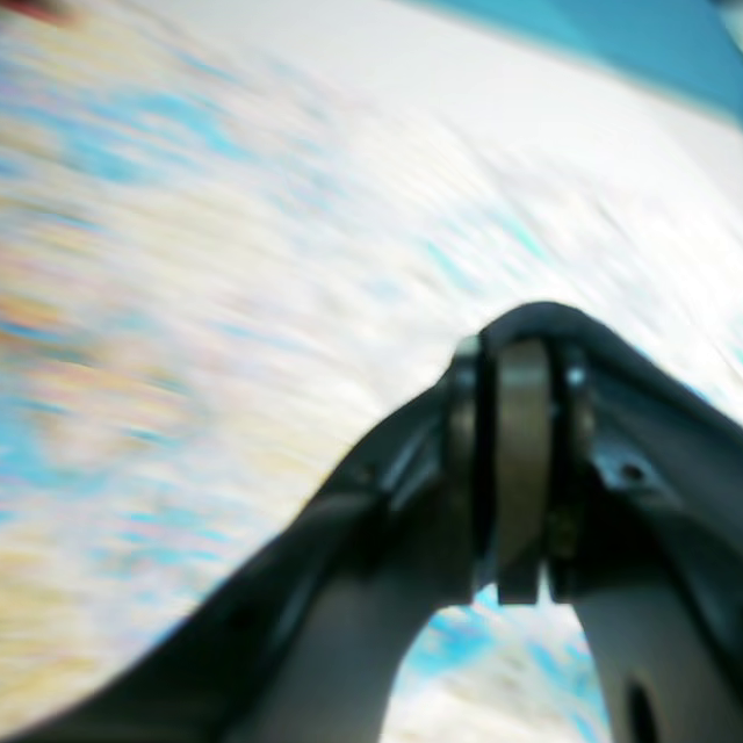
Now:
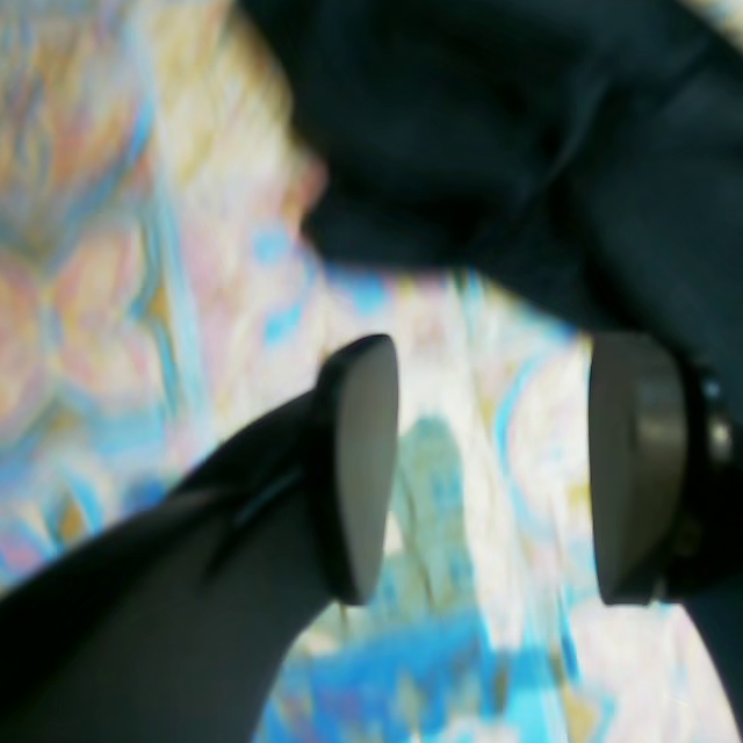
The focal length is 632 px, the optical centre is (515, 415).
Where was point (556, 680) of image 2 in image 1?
out of view
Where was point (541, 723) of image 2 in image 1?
out of view
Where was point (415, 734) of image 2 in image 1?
out of view
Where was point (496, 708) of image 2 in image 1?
out of view
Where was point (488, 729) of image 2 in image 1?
out of view
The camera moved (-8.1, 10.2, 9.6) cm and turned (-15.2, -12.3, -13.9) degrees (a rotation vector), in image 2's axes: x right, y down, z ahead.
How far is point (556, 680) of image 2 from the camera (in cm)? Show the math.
Same point in image 1: out of view, so can't triangulate
Estimated depth ≈ 21.3 cm
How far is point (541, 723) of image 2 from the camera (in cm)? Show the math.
Same point in image 1: out of view, so can't triangulate
Estimated depth ≈ 21.0 cm
